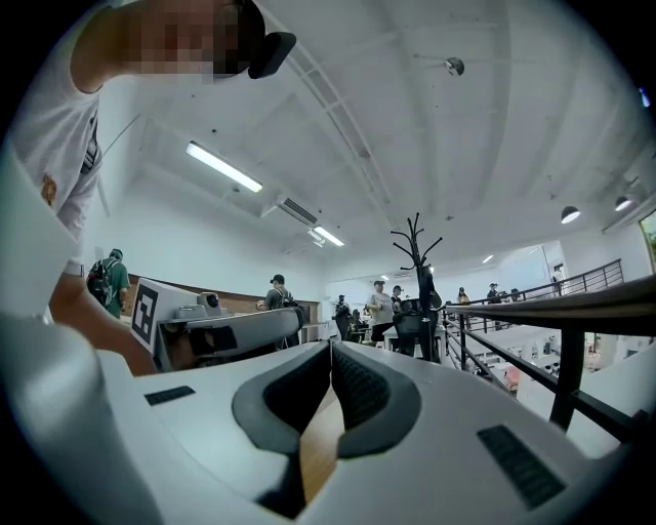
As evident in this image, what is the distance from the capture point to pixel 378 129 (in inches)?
49.98

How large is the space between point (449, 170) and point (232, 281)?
3835mm

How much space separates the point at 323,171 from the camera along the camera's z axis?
6.233ft

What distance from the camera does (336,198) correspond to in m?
2.375

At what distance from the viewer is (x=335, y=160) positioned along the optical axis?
173.0 centimetres

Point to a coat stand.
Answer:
(418, 269)

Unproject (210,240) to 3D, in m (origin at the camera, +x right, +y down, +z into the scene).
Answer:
(-2.070, -0.386, 2.328)

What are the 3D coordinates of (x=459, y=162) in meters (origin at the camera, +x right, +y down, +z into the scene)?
(1.642, -1.252, 1.389)

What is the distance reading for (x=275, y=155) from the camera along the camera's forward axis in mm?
1656

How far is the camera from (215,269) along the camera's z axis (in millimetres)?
2363

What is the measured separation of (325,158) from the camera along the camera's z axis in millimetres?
1705

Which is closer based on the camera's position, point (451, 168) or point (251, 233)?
point (451, 168)

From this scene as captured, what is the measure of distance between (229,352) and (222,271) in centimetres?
297.1

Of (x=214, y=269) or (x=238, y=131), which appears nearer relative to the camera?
(x=238, y=131)

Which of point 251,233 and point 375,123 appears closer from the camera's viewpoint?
point 375,123

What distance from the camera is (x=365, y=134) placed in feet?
4.423

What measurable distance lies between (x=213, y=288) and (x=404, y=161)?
11.295 feet

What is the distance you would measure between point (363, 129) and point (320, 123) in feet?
1.461
